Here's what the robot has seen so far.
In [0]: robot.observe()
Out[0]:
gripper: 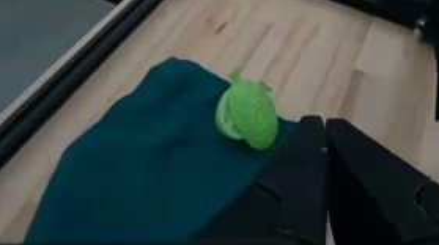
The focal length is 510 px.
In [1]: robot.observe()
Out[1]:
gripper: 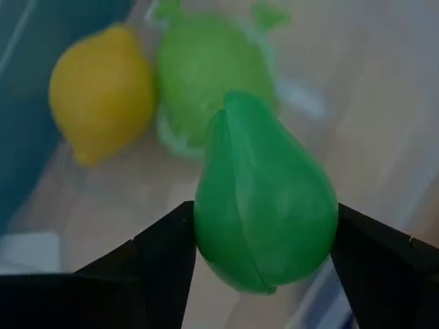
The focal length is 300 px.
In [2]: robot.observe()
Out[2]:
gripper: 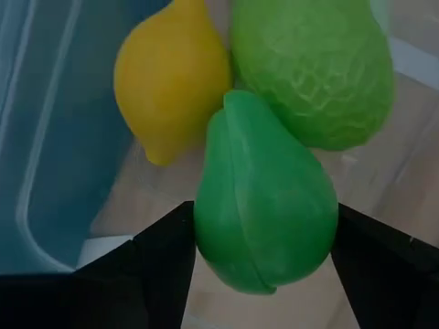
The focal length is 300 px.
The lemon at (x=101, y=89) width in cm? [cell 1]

Roughly 4 cm.

